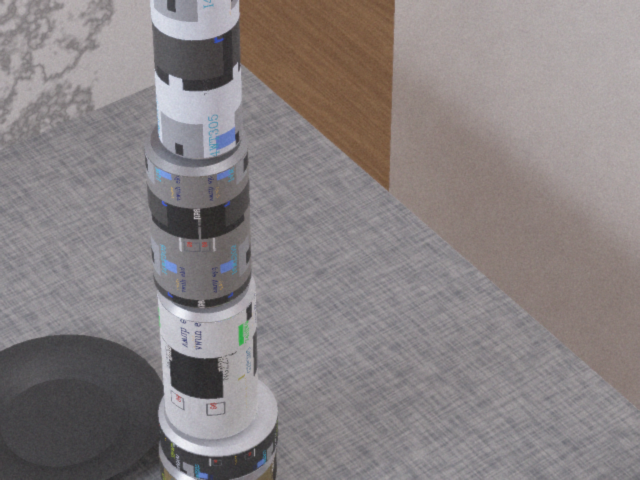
Could you figure out which of the can at (x=210, y=366) and the surface at (x=550, y=289) is farther away?
Answer: the surface at (x=550, y=289)
Let me know the depth of the plate at (x=75, y=408).
Answer: 1.59 meters
Between the plate at (x=75, y=408) and the can at (x=210, y=366), how far is it?
Answer: 0.20 meters
In the actual world, the surface at (x=336, y=6) is how far from the surface at (x=585, y=252)?
Answer: 1.48 meters
Which is closer to the camera if you compare the surface at (x=230, y=447) and the surface at (x=585, y=252)?
Answer: the surface at (x=230, y=447)
Which of these is closer to the viewer: the surface at (x=336, y=6) or the surface at (x=69, y=276)?
Answer: the surface at (x=69, y=276)
Range to the surface at (x=110, y=403)?
Answer: 1.59 meters
Report the point-to-point distance between the surface at (x=230, y=447) and the surface at (x=69, y=276).
Answer: 0.29 meters
